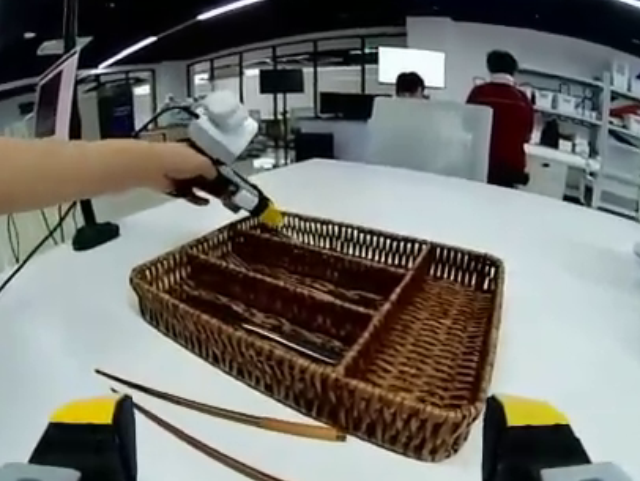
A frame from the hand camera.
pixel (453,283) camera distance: 0.40 metres.
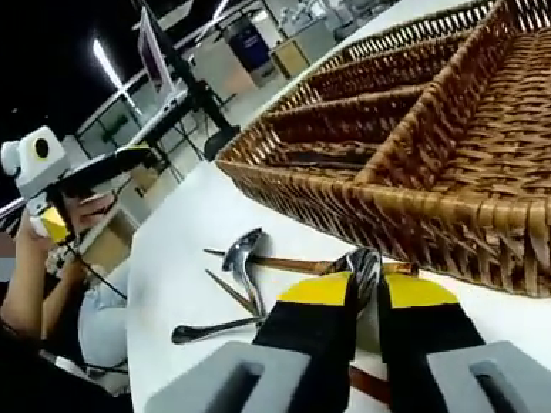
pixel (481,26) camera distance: 0.15 metres.
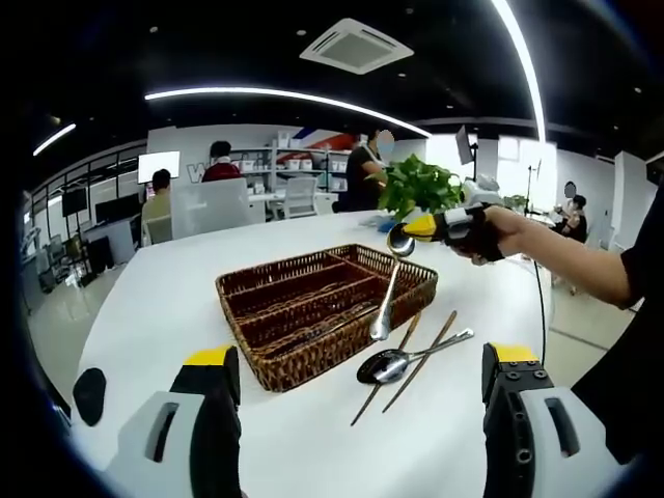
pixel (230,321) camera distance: 0.26 metres.
